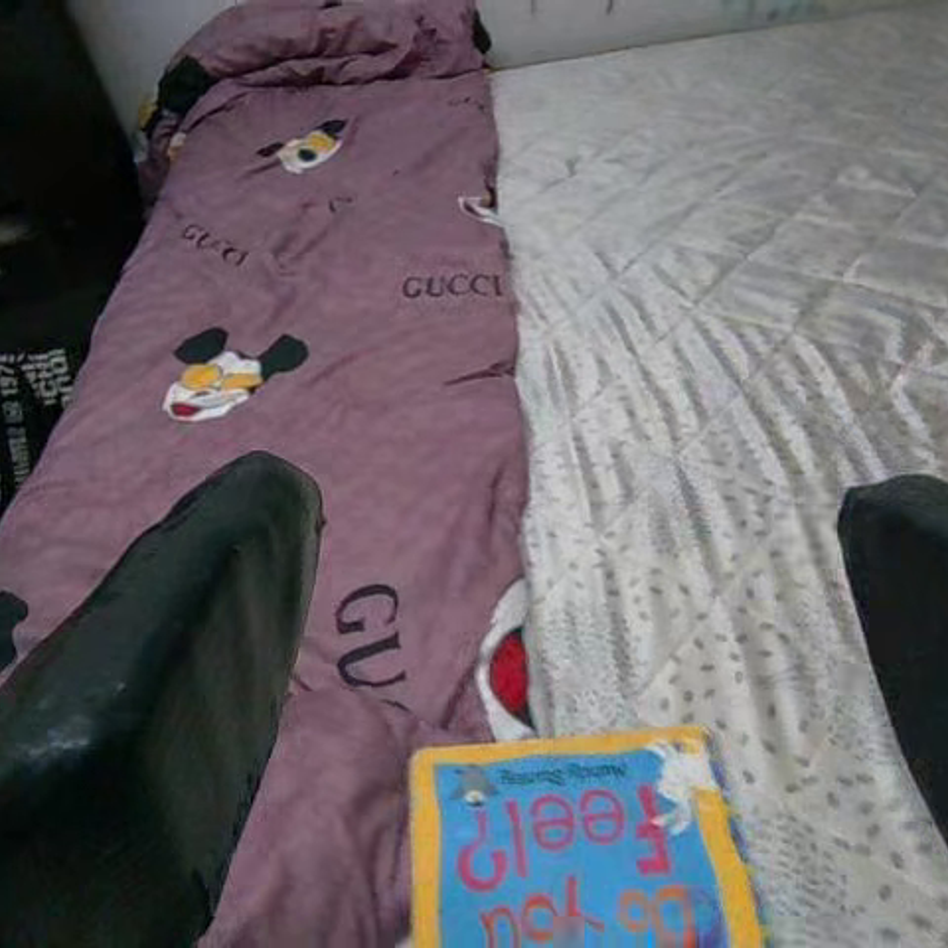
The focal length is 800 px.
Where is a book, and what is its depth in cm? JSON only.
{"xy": [571, 852], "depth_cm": 39.8}
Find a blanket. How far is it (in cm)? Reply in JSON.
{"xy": [326, 356], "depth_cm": 73.6}
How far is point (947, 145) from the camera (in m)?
0.92
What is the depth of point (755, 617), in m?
0.50
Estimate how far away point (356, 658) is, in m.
0.49
